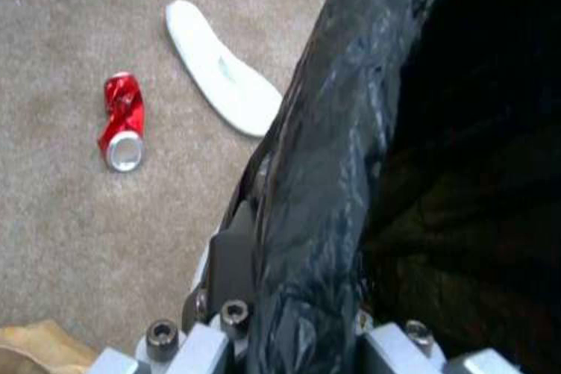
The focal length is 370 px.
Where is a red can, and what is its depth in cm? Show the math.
Location: (122, 124)
Opposite edges: (107, 121), (144, 123)
Span in the image = √((144 - 107)² + (123 - 121)²) = 37 px
True span ≈ 5.5 cm
Depth = focal length × true span / span in the image = 370 × 5.5 / 37 = 55.0 cm
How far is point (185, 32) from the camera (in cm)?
63.7
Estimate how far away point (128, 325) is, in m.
0.46
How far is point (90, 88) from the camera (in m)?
0.59
